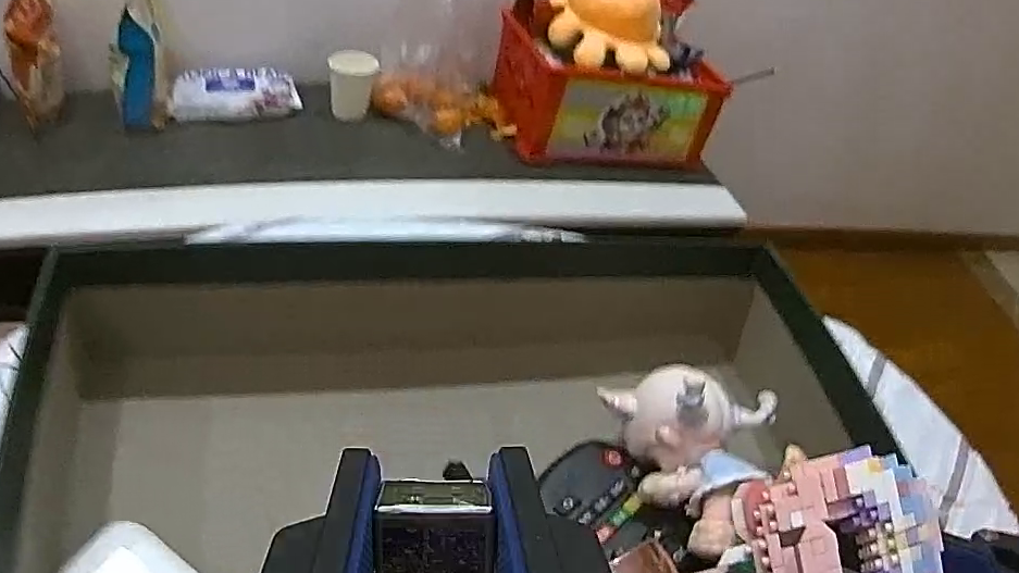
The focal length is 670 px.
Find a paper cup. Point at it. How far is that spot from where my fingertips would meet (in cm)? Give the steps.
Where the fingertips would meet: at (425, 472), depth ≈ 13.1 cm
Paper cup: at (348, 70), depth ≈ 93.6 cm
Forward = object depth - fingertip depth = 93.6 - 13.1 = 80.5 cm
Right of the fingertips ≈ -11.4 cm
Down from the fingertips ≈ -36.6 cm
Total distance = √(forward² + right² + down²) = √(80.5² + (-11.4)² + (-36.6)²) = 89.2 cm
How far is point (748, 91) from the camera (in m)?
1.24
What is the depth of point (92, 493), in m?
0.20
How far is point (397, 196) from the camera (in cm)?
85.9
